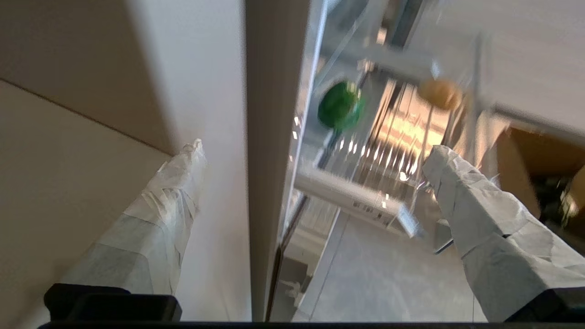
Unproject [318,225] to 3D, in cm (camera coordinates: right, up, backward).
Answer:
(5.2, -10.3, -52.9)

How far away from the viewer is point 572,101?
664 millimetres

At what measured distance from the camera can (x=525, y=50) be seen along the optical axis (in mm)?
619

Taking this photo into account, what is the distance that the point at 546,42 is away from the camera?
59.9cm

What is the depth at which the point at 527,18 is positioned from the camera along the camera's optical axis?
0.580m

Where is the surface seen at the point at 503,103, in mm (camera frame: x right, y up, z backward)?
(519, 154, -709)

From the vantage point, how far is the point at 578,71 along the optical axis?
2.032 feet

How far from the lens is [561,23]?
571 mm

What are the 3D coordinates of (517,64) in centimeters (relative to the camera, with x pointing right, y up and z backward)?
(50.0, 22.5, -64.2)

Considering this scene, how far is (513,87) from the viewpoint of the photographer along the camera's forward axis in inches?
26.69

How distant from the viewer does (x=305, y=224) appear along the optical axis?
1.727 feet

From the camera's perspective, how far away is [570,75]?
0.629 m
